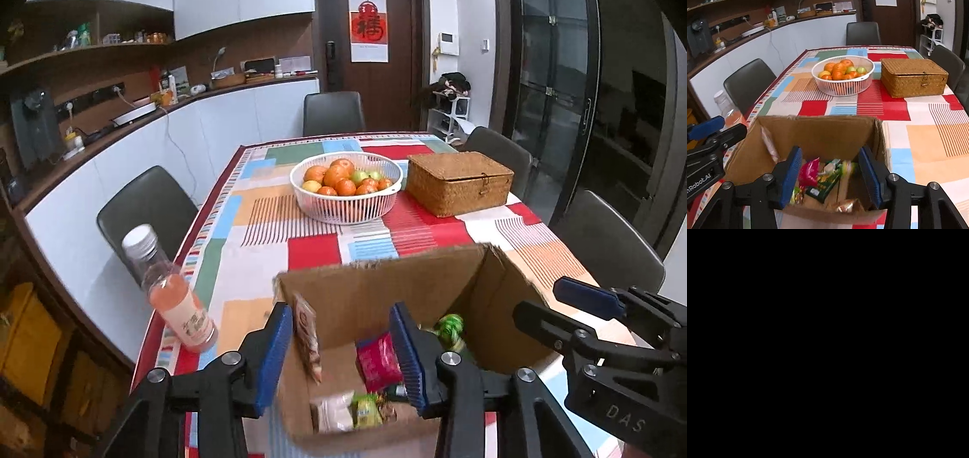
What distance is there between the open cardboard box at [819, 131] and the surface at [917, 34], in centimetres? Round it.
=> The distance separating the open cardboard box at [819, 131] and the surface at [917, 34] is roughly 232 centimetres.
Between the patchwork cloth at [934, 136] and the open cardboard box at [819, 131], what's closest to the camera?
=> The patchwork cloth at [934, 136] and the open cardboard box at [819, 131] differ in depth, and the closer of them is the open cardboard box.
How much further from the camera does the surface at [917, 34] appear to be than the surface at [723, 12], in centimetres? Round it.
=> The depth of the surface at [917, 34] minus the depth of the surface at [723, 12] comes out to 66 centimetres.
